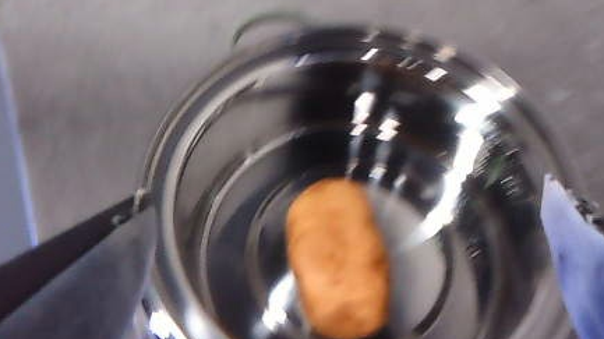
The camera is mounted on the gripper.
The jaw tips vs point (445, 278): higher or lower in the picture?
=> higher
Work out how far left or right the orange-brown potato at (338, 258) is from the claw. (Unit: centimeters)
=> left 1.0 cm
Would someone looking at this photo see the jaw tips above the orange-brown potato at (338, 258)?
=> yes
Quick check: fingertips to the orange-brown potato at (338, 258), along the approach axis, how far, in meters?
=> 0.208 m
